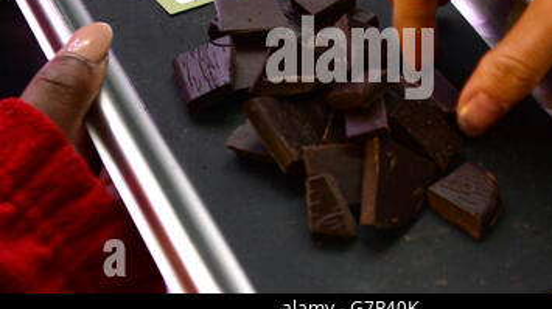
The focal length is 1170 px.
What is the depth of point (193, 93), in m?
0.473
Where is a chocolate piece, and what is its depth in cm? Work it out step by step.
Location: (392, 184)
Endpoints: (387, 227), (397, 143)
Size in pixels = sqrt((397 - 387)**2 + (227 - 143)**2) = 85 px
Physical size ~ 3.2 cm
Depth = focal length * physical size / size in pixels = 1170 * 3.2 / 85 = 44.0 cm
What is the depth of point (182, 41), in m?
0.511
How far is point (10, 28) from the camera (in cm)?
63.3
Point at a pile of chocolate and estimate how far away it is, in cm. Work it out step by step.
Location: (338, 118)
Endpoints: (210, 25), (484, 230)
Size in pixels = sqrt((484 - 210)**2 + (230 - 25)**2) = 342 px
Physical size ~ 13.4 cm
Depth = focal length * physical size / size in pixels = 1170 * 13.4 / 342 = 45.8 cm
